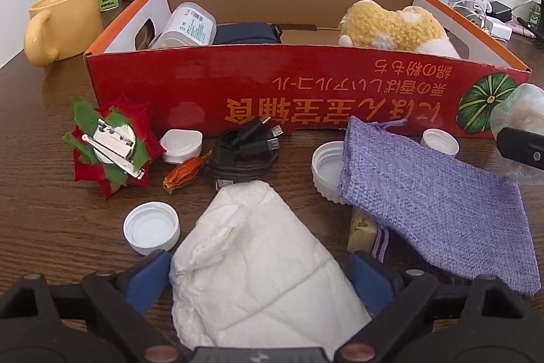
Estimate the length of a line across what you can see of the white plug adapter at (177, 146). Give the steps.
Real size ≈ 2.6 cm
Edges: (161, 146), (201, 148)
Apparent size = √((201 − 161)² + (148 − 146)²) = 40 px
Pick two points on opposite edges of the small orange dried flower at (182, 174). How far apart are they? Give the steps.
Real size ≈ 3.4 cm
Edges: (163, 187), (210, 157)
Apparent size = √((210 − 163)² + (187 − 157)²) = 56 px
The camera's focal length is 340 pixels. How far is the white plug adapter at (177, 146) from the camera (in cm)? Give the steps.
Distance = focal length × real size / apparent size = 340 × 2.6 / 40 = 22.1 cm
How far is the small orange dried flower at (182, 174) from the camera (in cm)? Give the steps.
Distance = focal length × real size / apparent size = 340 × 3.4 / 56 = 20.6 cm
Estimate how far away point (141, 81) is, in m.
0.191
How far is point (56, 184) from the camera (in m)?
0.199
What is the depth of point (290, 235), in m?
0.152
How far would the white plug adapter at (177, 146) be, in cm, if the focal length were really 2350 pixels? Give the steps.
Distance = focal length × real size / apparent size = 2350 × 2.6 / 40 = 152.8 cm
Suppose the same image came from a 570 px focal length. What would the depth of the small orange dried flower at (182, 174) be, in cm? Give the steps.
Distance = focal length × real size / apparent size = 570 × 3.4 / 56 = 34.6 cm
